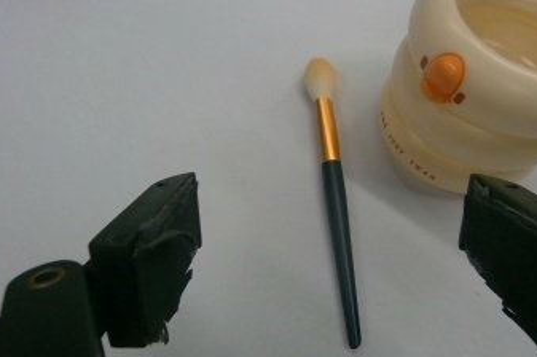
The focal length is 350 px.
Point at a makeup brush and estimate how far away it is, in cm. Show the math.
Pixel: (319, 78)
Endpoints: (318, 57), (341, 302)
Apparent span = √((341 − 318)² + (302 − 57)²) = 246 px
Actual span ≈ 16.0 cm
Depth = focal length × actual span ÷ apparent span = 350 × 16.0 ÷ 246 = 22.8 cm
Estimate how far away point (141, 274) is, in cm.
6.6
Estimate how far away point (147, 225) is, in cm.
7.1
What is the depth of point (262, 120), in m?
0.239
